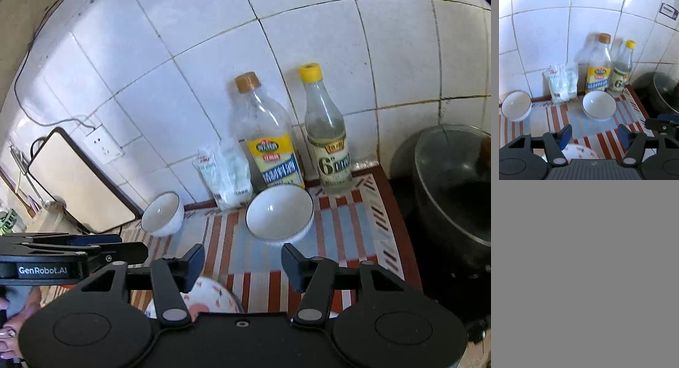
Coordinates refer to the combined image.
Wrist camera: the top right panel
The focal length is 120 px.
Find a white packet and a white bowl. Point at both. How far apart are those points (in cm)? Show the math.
White packet: pixel (562, 83), depth ≈ 39.9 cm
White bowl: pixel (599, 104), depth ≈ 43.7 cm
Gap across the image ≈ 14.7 cm
Depth gap = 43.7 − 39.9 = 3.8 cm
Straight-line distance = √(gap across the image² + depth gap²) = √(14.7² + 3.8²) = 15.2 cm
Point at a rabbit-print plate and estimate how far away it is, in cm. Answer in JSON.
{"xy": [579, 152], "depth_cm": 31.1}
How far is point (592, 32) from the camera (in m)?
0.320
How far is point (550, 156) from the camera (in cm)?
6.3
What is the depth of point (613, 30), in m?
0.330
